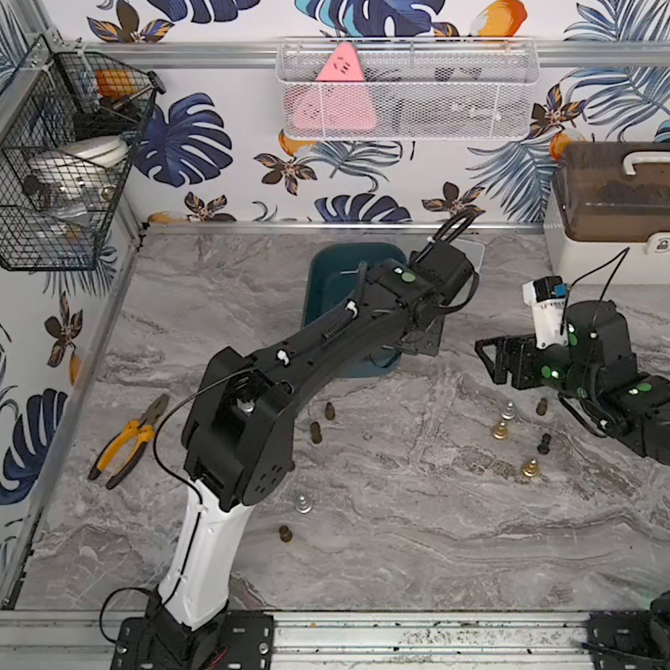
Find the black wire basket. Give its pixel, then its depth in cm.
(42, 177), 82.8 cm
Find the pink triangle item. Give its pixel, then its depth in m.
(344, 105), 0.901 m
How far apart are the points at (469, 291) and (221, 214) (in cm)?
71.1
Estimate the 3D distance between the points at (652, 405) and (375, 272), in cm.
32.6
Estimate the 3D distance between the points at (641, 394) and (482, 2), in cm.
63.3
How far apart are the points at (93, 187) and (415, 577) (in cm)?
71.1
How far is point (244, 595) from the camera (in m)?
0.81
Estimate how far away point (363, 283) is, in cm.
65.3
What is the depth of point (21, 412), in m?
0.91
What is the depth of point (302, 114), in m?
0.92
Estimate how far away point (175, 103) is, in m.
1.05
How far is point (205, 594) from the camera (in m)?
0.63
